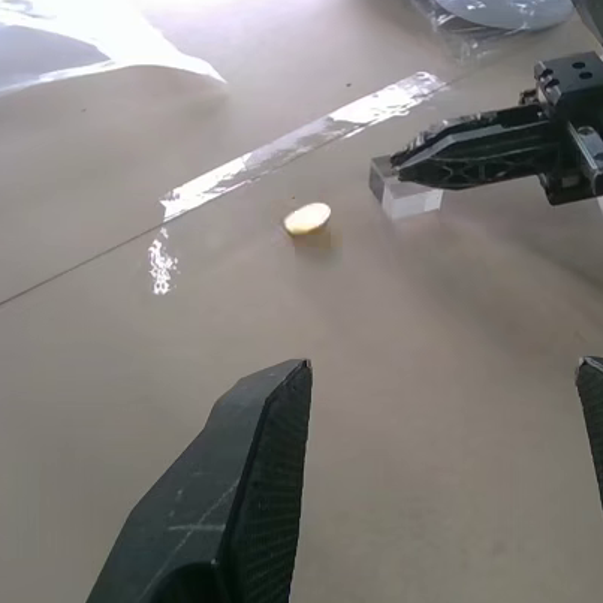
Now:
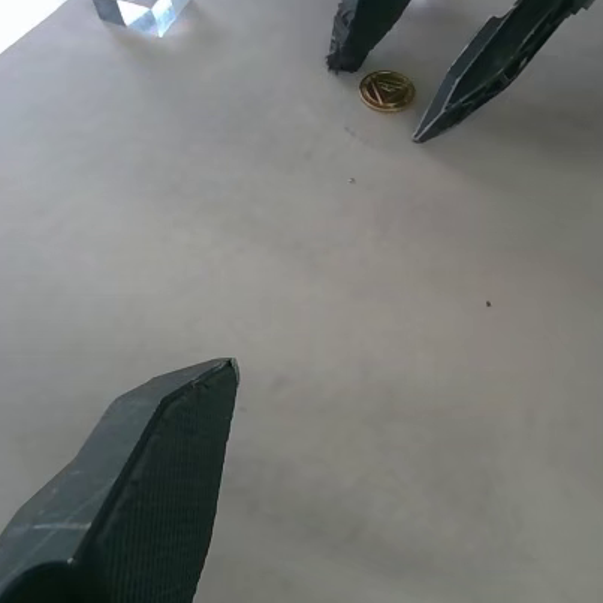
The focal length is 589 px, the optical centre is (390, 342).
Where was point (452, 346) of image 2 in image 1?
out of view
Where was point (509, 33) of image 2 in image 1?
moved
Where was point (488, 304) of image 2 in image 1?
out of view
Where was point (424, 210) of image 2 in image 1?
out of view
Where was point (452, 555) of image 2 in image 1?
out of view
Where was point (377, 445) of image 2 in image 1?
out of view
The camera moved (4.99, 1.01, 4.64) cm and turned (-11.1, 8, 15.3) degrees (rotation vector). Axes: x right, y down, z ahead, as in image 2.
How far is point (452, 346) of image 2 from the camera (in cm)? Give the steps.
Match in image 1: out of view, so can't triangulate
Depth ≈ 18.2 cm
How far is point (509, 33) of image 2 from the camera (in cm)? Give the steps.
Match in image 1: it moved, so can't triangulate
Depth ≈ 20.2 cm
